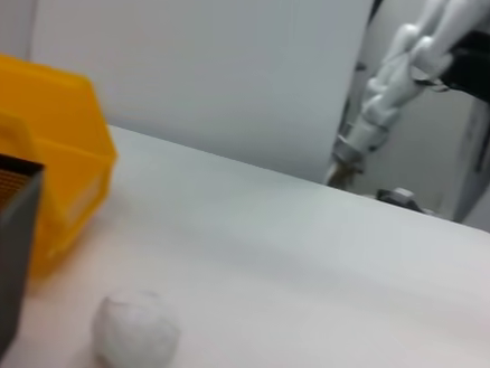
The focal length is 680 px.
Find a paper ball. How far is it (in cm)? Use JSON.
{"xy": [135, 329], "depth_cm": 38.2}
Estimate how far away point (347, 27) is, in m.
0.822
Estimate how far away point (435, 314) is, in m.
0.555
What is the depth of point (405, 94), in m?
1.923
